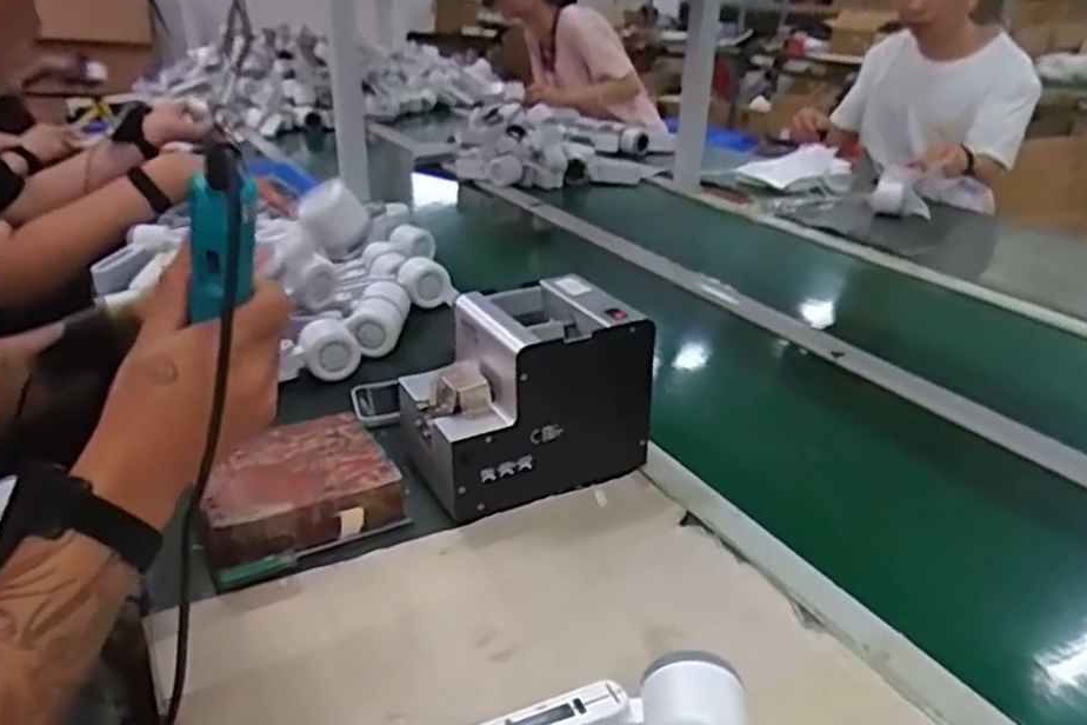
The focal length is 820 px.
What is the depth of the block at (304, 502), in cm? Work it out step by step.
Edge pixels: (199, 532), (399, 469)
True span across the view: about 17.4 cm
Apparent span = sqrt((399 - 199)^2 + (532 - 469)^2) = 210 px
Depth = focal length * true span / apparent span = 820 * 17.4 / 210 = 67.9 cm
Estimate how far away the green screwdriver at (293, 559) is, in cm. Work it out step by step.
Edge pixels: (211, 577), (414, 524)
True span across the view: about 16.1 cm
Apparent span = sqrt((414 - 211)^2 + (577 - 524)^2) = 210 px
Depth = focal length * true span / apparent span = 820 * 16.1 / 210 = 62.9 cm
